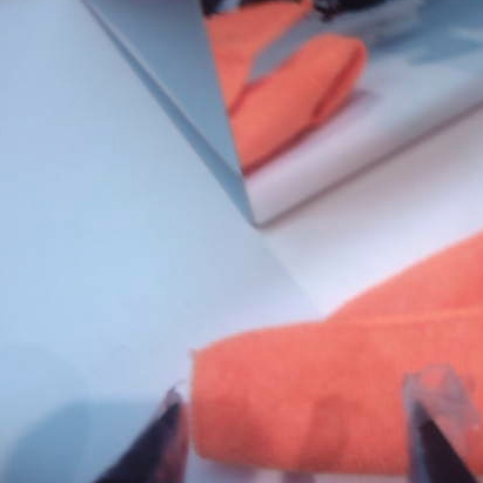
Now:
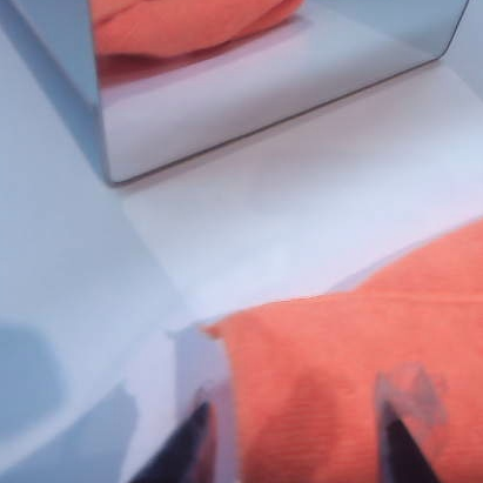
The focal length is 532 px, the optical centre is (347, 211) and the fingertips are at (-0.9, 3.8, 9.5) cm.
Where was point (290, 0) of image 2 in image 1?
[352, 67]
